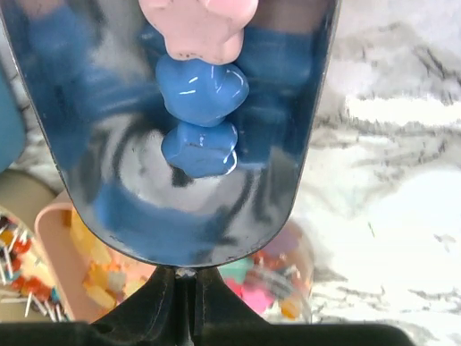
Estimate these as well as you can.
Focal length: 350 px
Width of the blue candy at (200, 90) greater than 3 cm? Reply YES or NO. NO
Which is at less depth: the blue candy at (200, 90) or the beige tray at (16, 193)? That would be the blue candy.
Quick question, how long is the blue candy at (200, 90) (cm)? I'd put the blue candy at (200, 90) at 2.1 cm.
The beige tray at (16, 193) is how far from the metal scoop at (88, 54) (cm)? Roughly 20.0 cm.
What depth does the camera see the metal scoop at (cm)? Somewhere near 8.3 cm.
